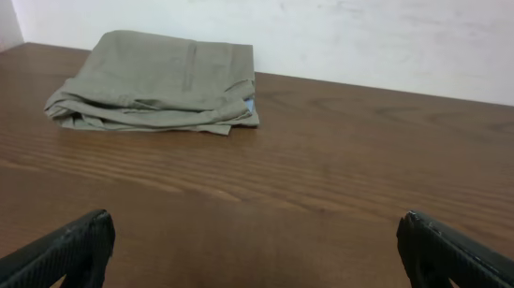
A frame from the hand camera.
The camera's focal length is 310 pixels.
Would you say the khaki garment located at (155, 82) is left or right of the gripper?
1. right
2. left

2.

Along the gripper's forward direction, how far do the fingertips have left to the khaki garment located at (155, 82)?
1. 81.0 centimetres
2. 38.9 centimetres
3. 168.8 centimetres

2.

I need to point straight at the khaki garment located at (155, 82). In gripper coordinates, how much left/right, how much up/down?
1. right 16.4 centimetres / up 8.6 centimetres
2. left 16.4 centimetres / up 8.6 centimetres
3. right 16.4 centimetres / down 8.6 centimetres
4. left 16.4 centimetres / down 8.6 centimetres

4.

